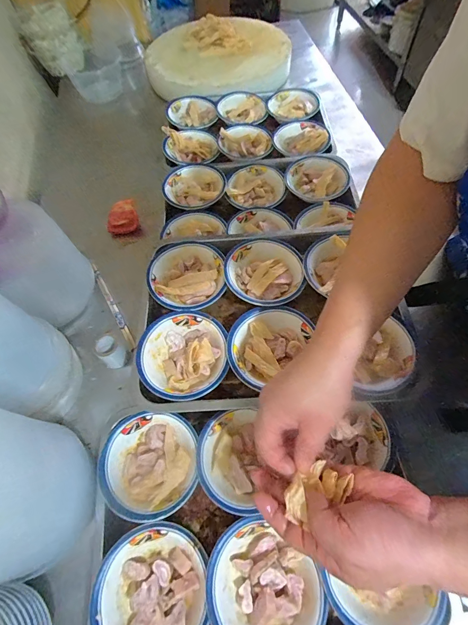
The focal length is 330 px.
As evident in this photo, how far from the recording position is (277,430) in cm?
31.5

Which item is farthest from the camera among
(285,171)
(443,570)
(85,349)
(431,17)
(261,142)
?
(431,17)

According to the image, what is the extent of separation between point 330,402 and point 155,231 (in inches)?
20.70

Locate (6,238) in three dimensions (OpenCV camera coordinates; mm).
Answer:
(-333, -109, 486)

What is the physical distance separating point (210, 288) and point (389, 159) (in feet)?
0.98

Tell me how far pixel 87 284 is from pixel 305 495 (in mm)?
488

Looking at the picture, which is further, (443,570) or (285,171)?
(285,171)

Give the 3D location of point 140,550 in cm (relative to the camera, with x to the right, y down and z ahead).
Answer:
(-11.3, 28.6, 40.3)

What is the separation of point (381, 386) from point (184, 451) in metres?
0.27

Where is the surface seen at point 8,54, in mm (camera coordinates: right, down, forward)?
(-563, -643, 819)

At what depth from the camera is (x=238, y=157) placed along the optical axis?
2.365 ft

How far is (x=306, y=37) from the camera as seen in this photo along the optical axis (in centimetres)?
104.8

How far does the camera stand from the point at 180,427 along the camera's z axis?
0.45 metres

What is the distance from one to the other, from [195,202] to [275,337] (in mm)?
342

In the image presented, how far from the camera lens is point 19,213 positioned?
1.649 feet

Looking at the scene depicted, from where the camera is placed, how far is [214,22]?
929 mm

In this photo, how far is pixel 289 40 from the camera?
940mm

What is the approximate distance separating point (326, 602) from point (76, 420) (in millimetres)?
392

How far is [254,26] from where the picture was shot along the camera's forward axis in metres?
0.94

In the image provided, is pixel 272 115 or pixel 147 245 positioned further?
pixel 272 115

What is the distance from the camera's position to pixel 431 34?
167.1cm

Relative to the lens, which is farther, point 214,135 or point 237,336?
point 214,135

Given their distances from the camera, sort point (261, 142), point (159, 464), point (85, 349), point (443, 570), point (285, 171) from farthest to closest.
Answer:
1. point (261, 142)
2. point (285, 171)
3. point (85, 349)
4. point (159, 464)
5. point (443, 570)
